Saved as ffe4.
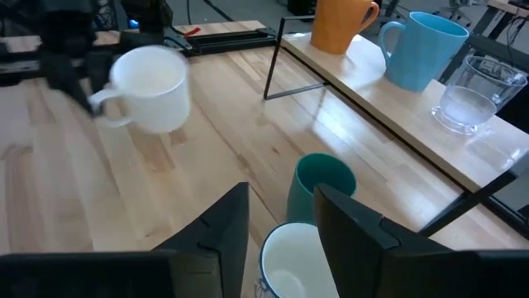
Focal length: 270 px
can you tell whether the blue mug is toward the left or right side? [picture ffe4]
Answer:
right
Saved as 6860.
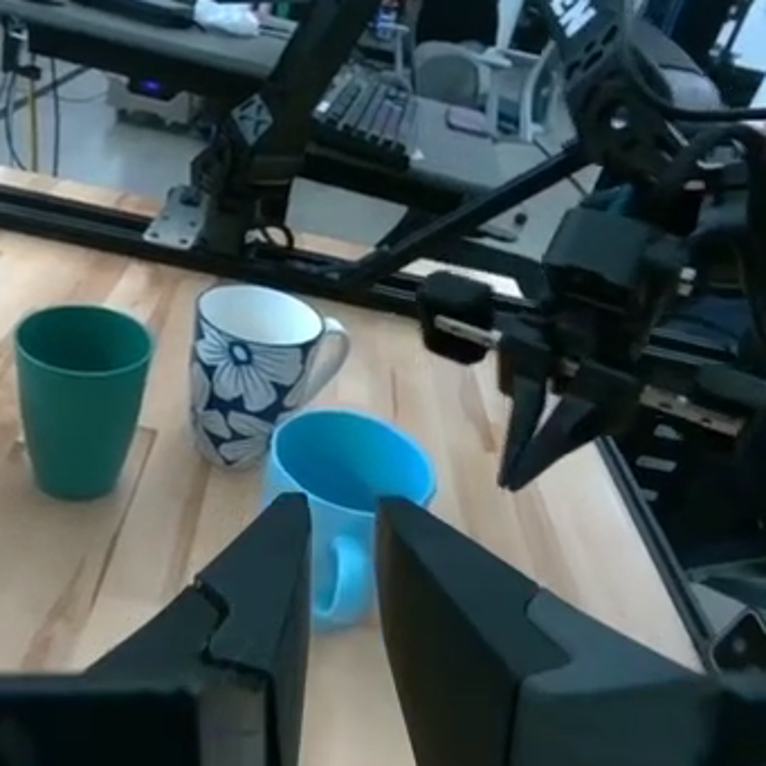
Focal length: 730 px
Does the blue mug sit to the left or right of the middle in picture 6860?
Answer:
left
